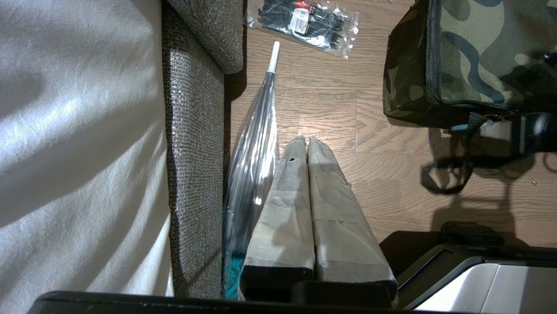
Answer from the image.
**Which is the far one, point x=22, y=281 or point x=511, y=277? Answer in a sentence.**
That would be point x=511, y=277.

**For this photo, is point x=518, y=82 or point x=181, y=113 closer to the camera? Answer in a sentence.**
The nearer one is point x=181, y=113.

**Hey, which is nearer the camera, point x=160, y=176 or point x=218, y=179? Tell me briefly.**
Point x=160, y=176, it seems.

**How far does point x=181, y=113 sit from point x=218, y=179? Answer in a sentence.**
I get 17.1 cm.

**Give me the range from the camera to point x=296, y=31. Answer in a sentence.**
It's roughly 60.0 cm from the lens.

